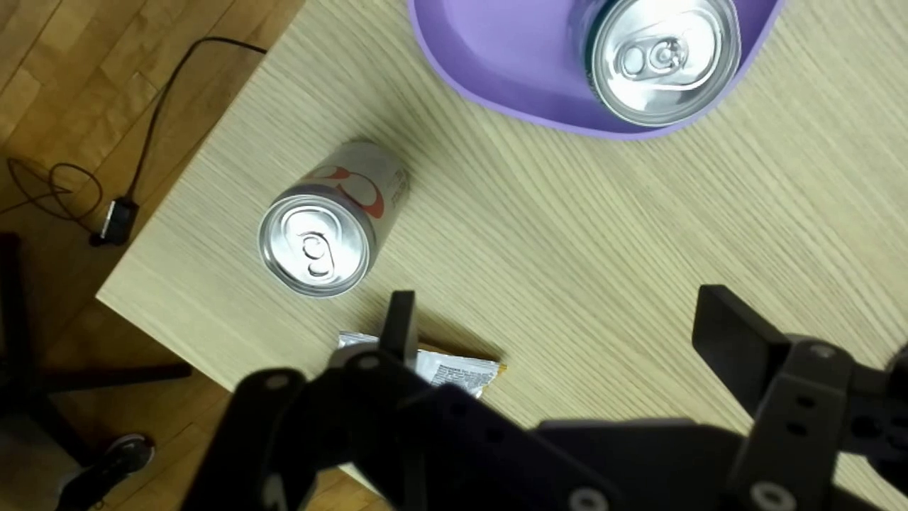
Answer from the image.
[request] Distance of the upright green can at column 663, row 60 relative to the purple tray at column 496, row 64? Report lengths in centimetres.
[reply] 12.6
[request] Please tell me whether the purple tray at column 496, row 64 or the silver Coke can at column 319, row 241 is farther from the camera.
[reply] purple tray
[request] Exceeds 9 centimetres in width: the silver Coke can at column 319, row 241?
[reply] no
